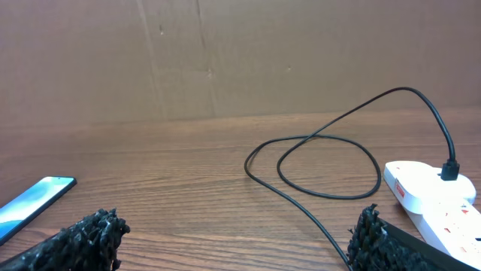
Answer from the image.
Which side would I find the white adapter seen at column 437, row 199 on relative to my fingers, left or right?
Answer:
Right, that's it.
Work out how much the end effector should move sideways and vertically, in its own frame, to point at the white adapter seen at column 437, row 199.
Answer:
Shift 21.6 centimetres right and 10.3 centimetres down.
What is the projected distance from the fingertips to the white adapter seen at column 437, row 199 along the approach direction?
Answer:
Still 14.0 centimetres.
